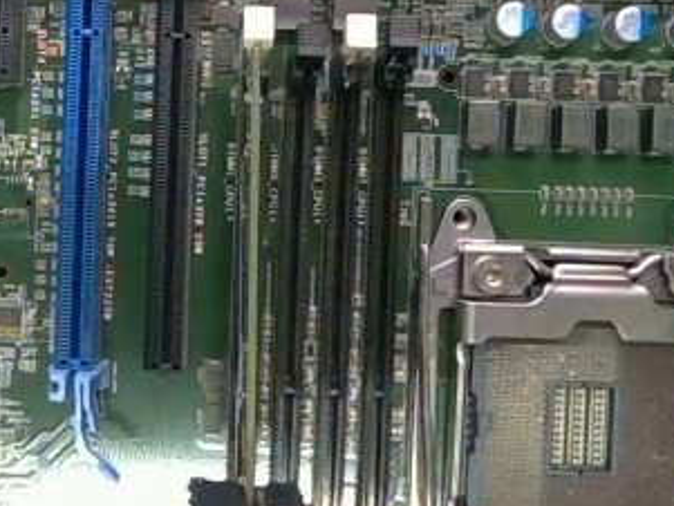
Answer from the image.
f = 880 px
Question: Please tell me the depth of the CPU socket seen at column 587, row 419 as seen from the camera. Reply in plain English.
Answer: 21.4 cm from the camera.

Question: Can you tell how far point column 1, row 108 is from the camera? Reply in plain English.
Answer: It's 19.5 cm away.

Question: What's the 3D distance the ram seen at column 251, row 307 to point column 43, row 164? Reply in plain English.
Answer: Approximately 5.9 cm.

